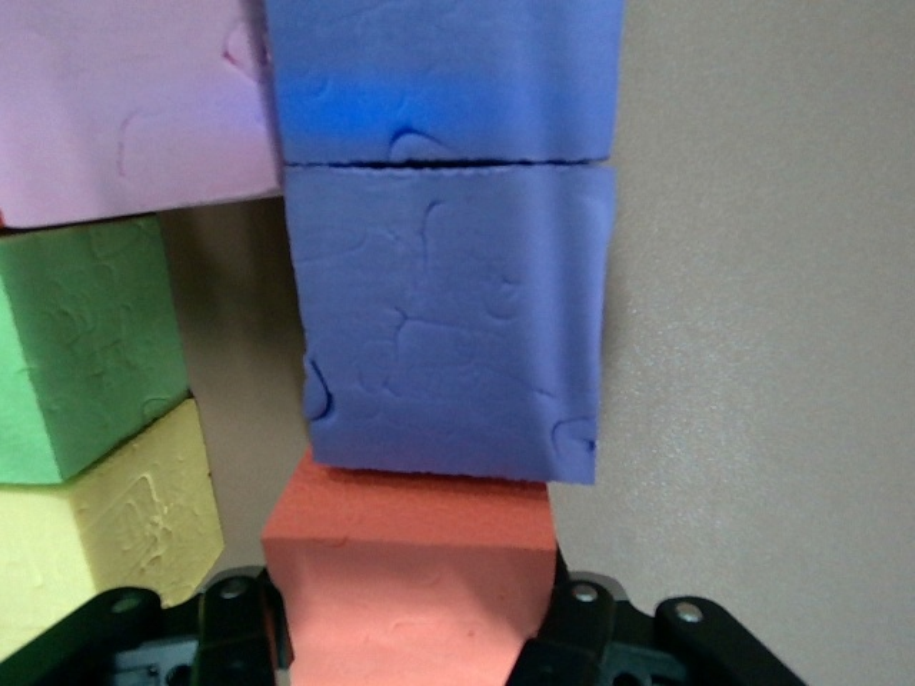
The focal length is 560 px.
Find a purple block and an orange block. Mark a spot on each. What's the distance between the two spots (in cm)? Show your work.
Purple block: at (452, 282), depth ≈ 10.2 cm
Orange block: at (415, 578), depth ≈ 10.9 cm
Gap in the image plane ≈ 5.8 cm
Depth gap = 10.9 − 10.2 = 0.7 cm
Straight-line distance = √(gap in the image plane² + depth gap²) = √(5.8² + 0.7²) = 5.8 cm
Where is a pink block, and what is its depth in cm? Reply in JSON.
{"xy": [135, 110], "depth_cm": 9.9}
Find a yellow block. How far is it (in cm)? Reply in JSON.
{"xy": [135, 522], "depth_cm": 15.6}
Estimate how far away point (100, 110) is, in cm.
10.0
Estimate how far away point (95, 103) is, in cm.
10.0
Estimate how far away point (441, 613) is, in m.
0.11
